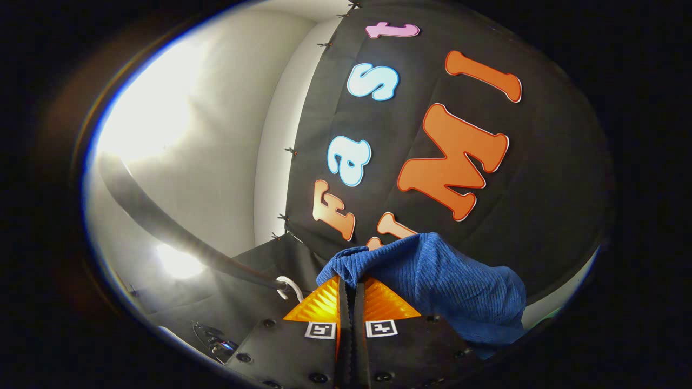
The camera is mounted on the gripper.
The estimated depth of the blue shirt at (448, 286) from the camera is 11.0 cm.
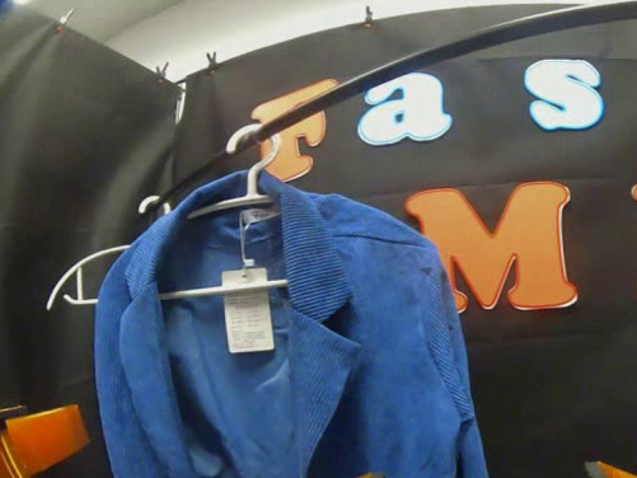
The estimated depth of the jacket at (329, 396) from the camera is 36.2 cm.
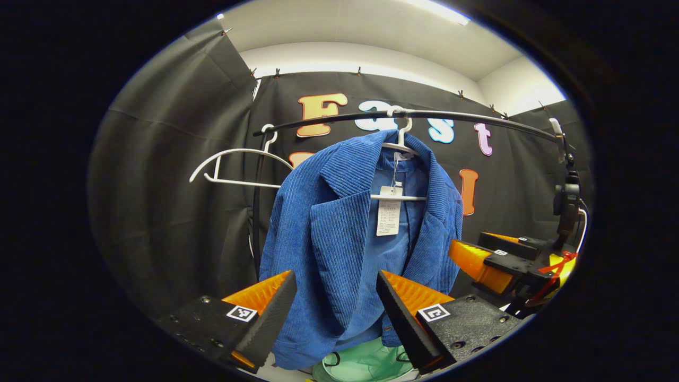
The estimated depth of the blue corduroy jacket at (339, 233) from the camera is 19.2 cm.
